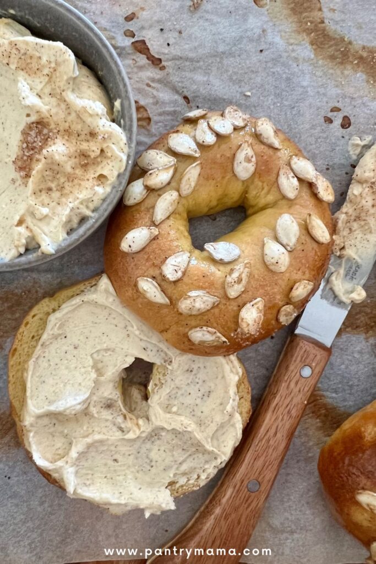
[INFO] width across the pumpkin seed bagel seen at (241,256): 4 in
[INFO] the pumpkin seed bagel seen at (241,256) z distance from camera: 12 in
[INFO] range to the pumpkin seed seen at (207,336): 12 in
